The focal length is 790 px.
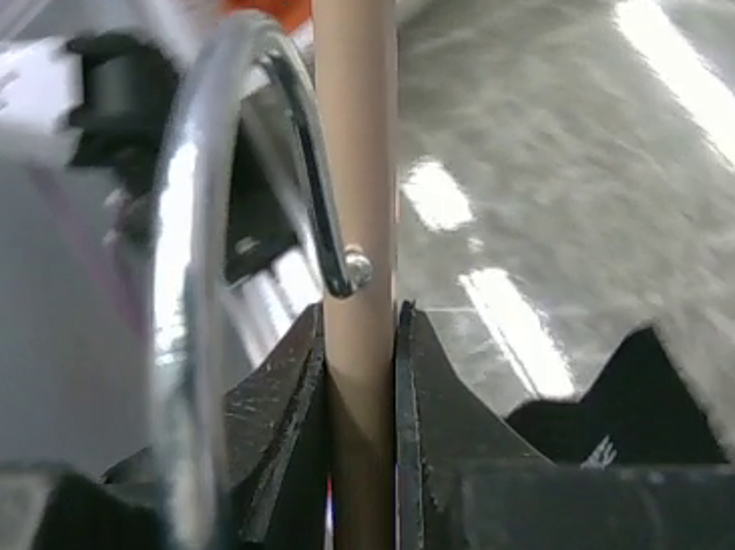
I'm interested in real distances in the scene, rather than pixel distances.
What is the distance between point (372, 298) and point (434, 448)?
1.27 inches

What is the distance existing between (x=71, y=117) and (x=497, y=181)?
10.30 inches

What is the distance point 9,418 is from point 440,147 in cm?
43.9

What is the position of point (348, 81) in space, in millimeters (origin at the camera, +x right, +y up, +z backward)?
(-3, 26, -104)

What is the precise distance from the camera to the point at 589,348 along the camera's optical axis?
462 millimetres

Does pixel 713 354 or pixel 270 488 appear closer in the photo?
pixel 270 488

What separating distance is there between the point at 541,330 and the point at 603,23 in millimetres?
196

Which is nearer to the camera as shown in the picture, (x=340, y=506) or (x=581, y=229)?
(x=340, y=506)

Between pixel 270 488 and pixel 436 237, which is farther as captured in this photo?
pixel 436 237

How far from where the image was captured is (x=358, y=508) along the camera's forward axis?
11.6 centimetres

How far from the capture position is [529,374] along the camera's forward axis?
478 mm

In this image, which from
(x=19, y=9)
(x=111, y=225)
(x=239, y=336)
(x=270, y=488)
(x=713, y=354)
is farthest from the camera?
(x=19, y=9)

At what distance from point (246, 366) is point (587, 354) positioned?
0.799 feet

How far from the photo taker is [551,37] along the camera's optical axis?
19.52 inches

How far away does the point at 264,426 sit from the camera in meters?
0.090

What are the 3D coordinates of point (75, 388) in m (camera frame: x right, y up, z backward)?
(-0.236, -0.091, -0.651)

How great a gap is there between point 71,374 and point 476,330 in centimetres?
35.1

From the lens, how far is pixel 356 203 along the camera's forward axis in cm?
10.8

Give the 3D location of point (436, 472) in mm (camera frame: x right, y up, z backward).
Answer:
(7, -18, -75)

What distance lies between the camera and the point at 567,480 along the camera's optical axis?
34 mm

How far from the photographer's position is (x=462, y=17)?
529 millimetres

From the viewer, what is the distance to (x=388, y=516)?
4.62 inches

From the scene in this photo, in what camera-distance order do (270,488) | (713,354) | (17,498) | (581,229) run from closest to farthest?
(17,498), (270,488), (713,354), (581,229)
